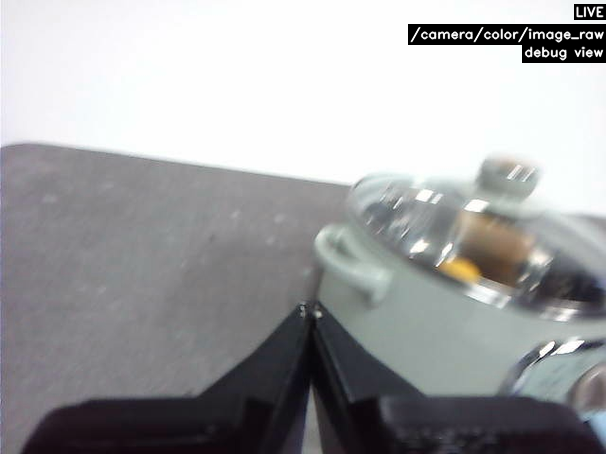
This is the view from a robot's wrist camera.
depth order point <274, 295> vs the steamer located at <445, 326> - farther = point <274, 295>
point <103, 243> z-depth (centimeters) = 49.6
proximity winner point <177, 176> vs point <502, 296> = point <502, 296>
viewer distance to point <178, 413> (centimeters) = 5.5
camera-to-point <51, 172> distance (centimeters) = 65.1
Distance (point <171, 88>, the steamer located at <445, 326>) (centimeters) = 65.0
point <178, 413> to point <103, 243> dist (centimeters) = 49.3
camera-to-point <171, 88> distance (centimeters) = 75.2
